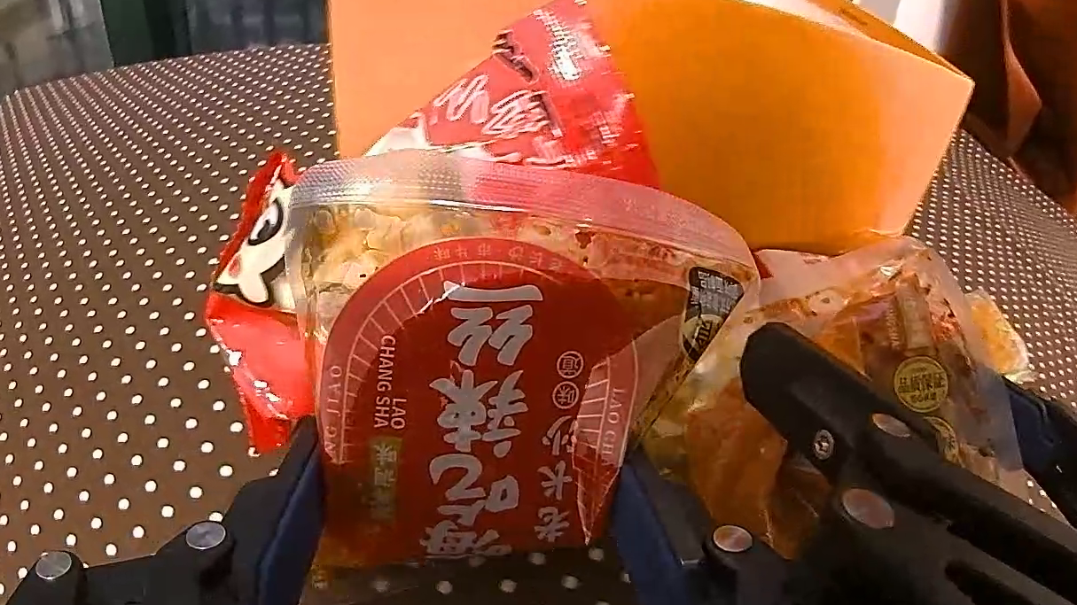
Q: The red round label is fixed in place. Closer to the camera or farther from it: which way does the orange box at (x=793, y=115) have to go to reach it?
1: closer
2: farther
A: 1
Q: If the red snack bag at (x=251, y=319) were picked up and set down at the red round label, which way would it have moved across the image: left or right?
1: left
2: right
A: 2
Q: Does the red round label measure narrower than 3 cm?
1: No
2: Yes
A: 1
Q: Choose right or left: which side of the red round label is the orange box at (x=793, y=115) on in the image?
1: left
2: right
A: 2
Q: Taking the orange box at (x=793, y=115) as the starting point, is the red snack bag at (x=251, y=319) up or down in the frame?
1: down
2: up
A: 1
